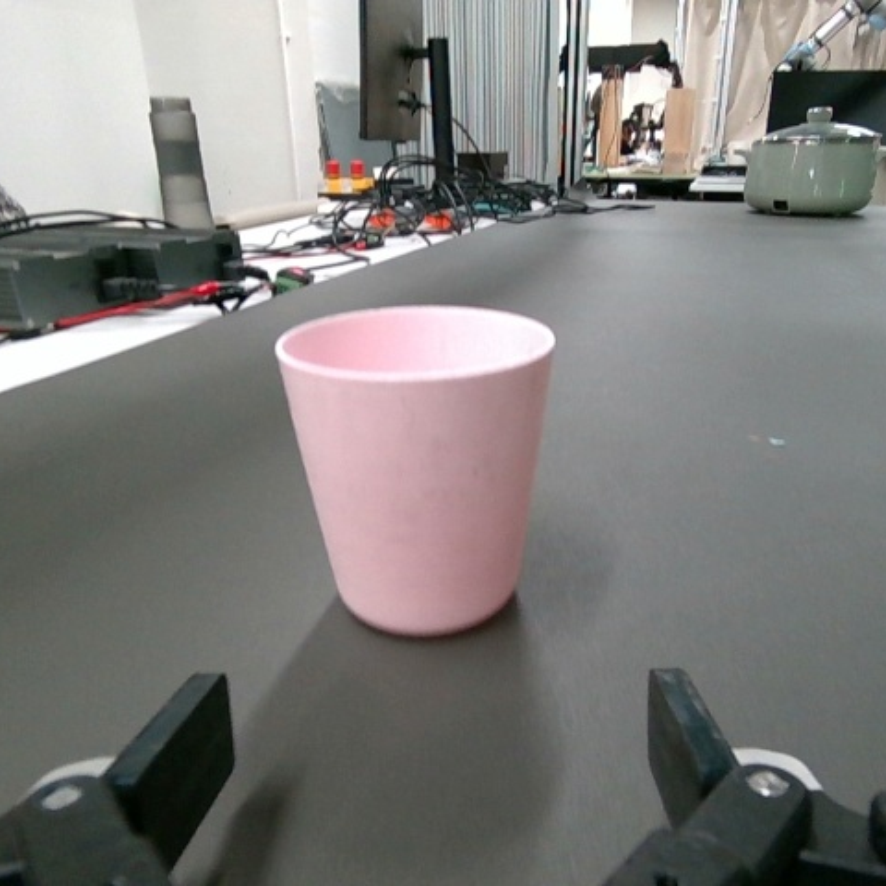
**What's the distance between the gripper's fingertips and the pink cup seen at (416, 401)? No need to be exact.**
Roughly 7 cm.

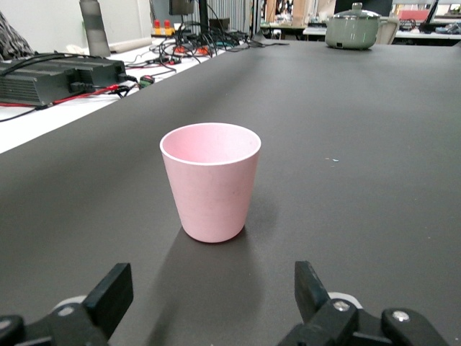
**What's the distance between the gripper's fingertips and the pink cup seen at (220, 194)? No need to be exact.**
Roughly 6 cm.

